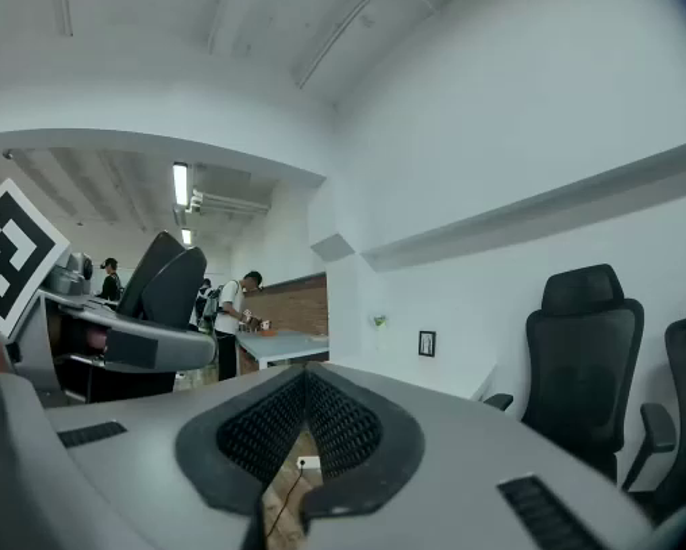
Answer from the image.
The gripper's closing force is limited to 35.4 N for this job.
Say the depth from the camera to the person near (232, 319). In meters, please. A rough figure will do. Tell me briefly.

Maybe 1.8 m.

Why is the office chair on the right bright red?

It isn't red; it's black.

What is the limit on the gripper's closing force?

The gripper's closing force is limited to 35.4 N.

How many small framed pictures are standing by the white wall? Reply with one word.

One

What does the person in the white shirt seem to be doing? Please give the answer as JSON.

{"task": "working with something by hand at a table"}

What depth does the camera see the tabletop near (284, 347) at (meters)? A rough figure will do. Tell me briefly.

The depth is 1.6 m.

